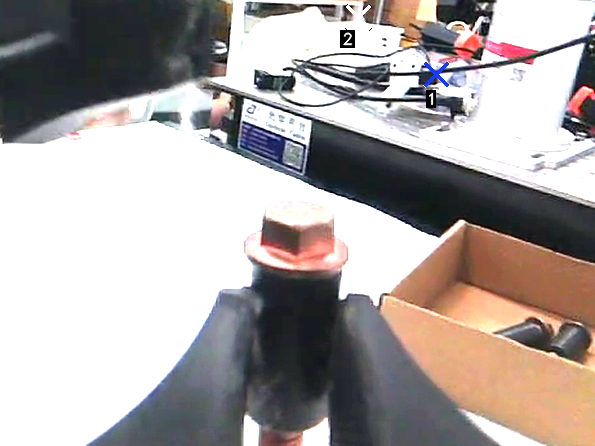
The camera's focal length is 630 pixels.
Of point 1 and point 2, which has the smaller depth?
point 1
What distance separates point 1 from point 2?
approx. 250.0 centimetres
